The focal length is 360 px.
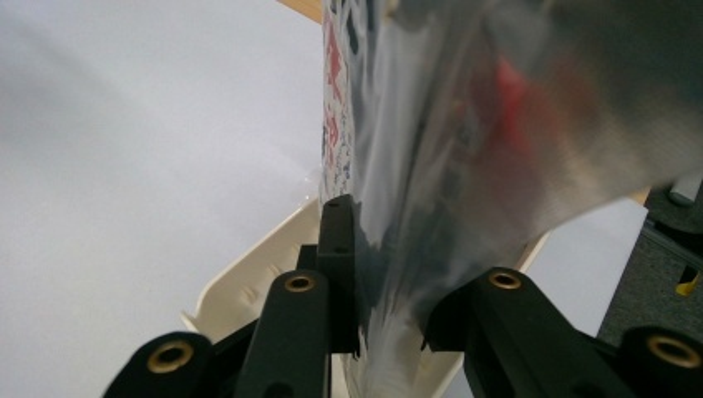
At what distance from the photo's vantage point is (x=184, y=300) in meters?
0.277

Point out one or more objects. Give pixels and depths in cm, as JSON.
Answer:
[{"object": "bag", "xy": [463, 141], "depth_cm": 5.7}, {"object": "tray", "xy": [249, 281], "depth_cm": 26.1}]

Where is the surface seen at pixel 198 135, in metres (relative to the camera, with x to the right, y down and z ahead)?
(-0.157, -0.066, 0.370)

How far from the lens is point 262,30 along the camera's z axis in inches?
18.77

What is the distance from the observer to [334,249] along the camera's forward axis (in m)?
0.080

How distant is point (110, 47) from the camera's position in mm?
438

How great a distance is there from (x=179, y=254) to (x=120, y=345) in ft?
0.249

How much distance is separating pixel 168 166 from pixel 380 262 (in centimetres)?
33.3

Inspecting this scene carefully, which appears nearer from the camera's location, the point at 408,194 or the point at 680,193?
the point at 408,194

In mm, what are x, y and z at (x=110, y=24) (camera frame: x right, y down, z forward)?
(-312, -226, 463)

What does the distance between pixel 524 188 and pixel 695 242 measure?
4.959ft

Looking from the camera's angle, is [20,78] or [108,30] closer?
[20,78]

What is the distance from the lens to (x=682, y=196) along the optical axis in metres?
1.214

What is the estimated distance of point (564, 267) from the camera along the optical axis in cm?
32.0

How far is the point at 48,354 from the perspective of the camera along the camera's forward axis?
0.825 ft

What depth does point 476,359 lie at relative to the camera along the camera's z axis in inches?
2.80

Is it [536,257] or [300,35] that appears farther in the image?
[300,35]

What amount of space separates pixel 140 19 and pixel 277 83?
226mm
